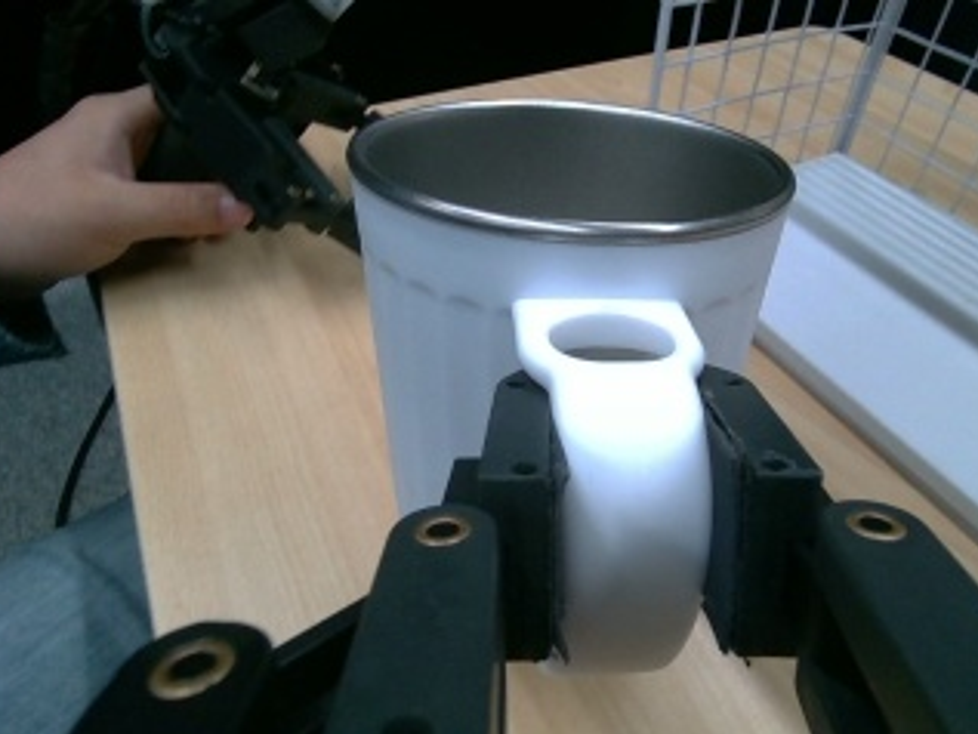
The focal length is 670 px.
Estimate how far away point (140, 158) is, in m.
0.299
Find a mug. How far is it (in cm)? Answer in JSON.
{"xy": [600, 254], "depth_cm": 9.2}
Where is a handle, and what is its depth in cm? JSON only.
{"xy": [630, 346], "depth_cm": 9.7}
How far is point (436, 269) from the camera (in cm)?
9.7
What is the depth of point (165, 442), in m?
0.249
